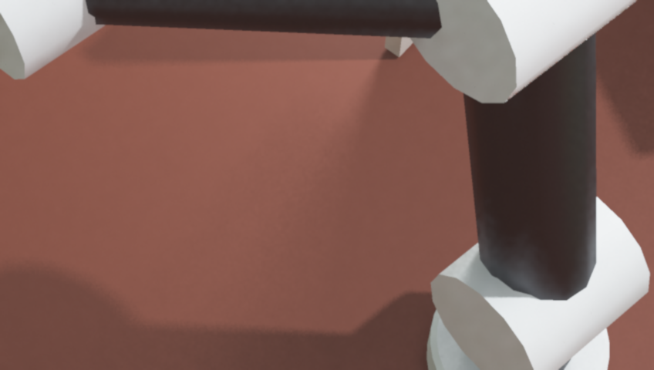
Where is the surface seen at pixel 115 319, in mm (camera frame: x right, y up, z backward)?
(-146, -93, -1074)

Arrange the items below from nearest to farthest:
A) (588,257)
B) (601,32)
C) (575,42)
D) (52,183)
(575,42) → (588,257) → (52,183) → (601,32)

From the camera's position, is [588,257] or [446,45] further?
[588,257]

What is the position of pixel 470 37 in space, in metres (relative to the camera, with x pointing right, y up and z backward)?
(0.067, 0.070, -0.734)

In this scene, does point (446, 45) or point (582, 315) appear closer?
point (446, 45)

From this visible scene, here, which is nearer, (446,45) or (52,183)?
(446,45)

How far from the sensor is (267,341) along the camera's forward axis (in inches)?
42.13

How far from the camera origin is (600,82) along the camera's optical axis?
3.867 ft

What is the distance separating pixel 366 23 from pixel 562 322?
0.257m

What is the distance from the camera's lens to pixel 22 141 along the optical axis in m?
1.139

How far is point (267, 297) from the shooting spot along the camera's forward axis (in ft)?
3.562

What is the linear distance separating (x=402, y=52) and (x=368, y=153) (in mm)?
90

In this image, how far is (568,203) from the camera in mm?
851

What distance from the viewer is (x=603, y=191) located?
3.720ft

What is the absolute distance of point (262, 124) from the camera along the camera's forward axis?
3.781 feet

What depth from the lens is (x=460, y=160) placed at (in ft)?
3.749

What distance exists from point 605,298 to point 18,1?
1.296ft

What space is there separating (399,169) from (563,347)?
0.254m

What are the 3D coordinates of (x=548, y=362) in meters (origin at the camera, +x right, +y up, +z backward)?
(0.131, -0.105, -0.923)

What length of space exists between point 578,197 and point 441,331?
0.215m

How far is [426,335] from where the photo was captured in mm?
1075

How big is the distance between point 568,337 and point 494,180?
0.134 meters

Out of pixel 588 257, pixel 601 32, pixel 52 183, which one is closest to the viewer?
pixel 588 257
